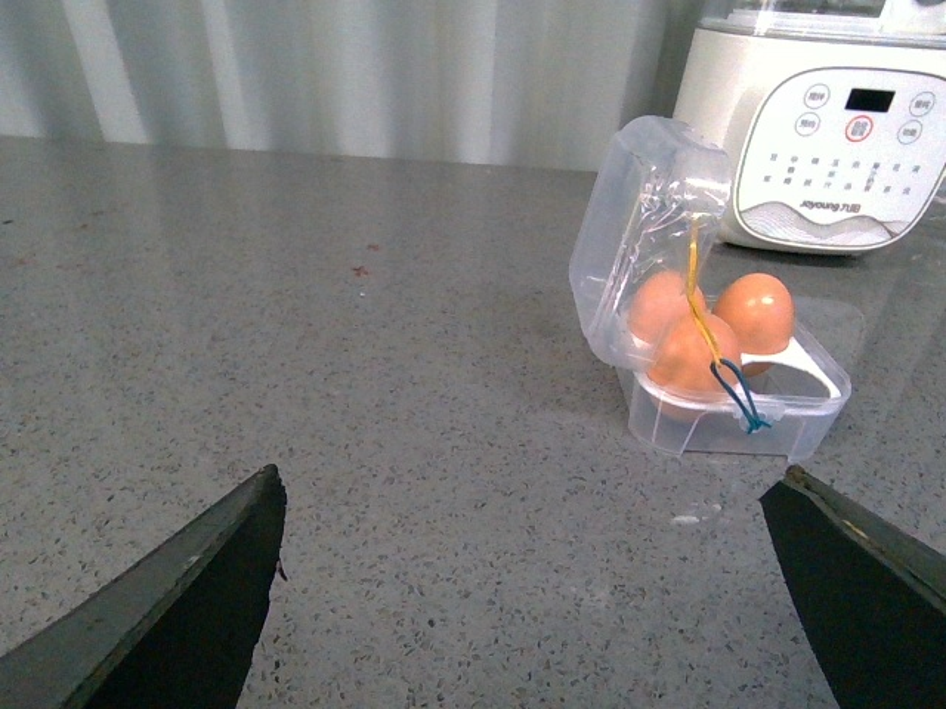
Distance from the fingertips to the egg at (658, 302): 17 cm.
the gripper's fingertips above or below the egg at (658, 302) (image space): Below.
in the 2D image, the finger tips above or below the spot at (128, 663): Above.
